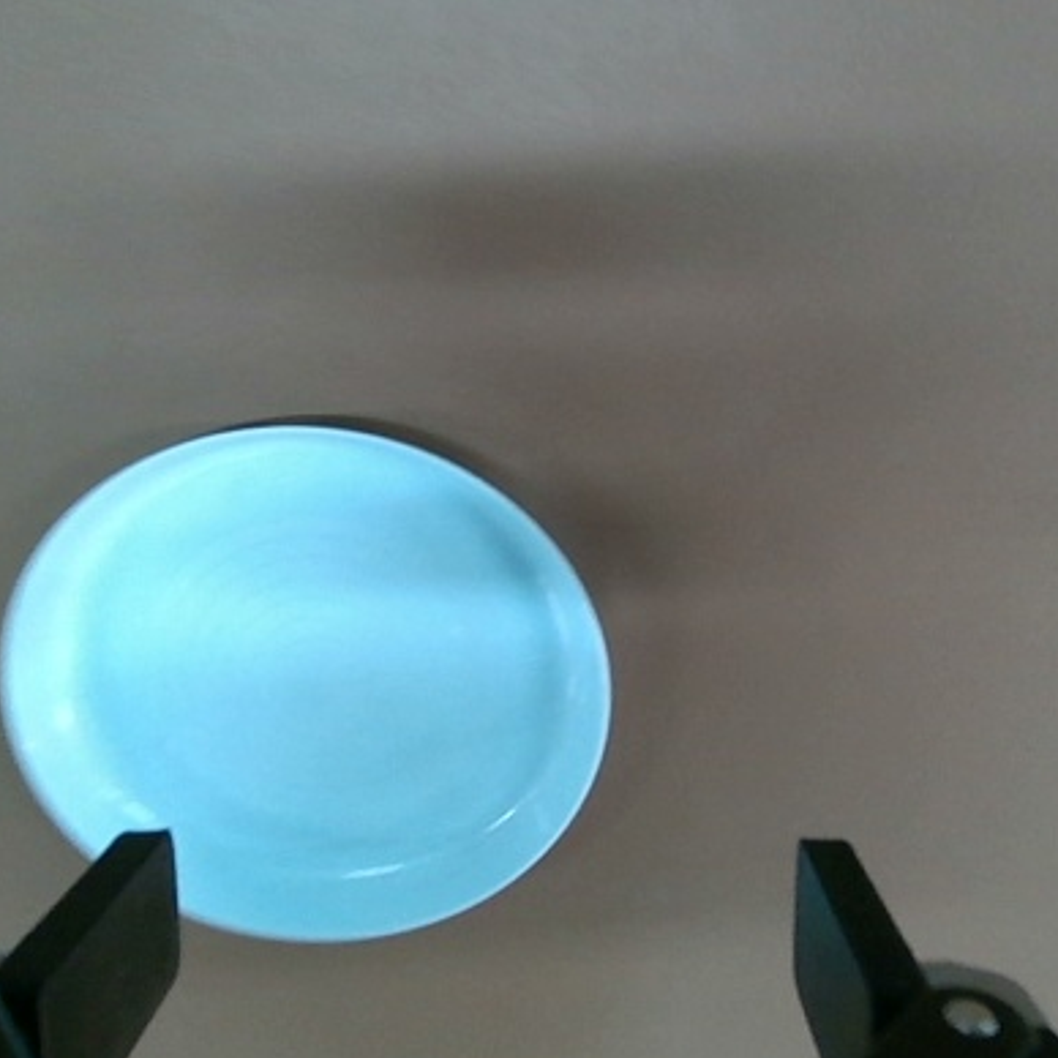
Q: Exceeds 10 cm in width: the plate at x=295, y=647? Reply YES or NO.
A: YES
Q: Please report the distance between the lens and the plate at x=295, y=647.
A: The plate at x=295, y=647 lies at roughly 34.0 cm from the camera.
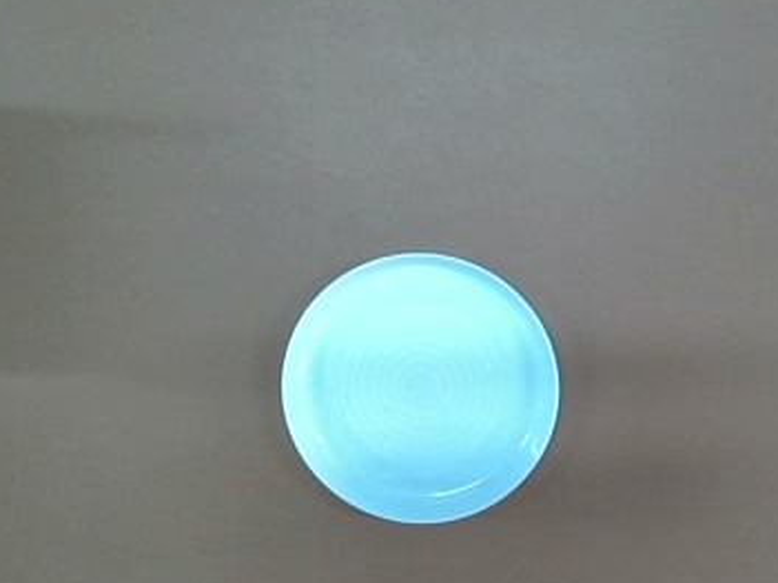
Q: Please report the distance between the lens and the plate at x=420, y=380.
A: The plate at x=420, y=380 lies at roughly 59.1 cm from the camera.
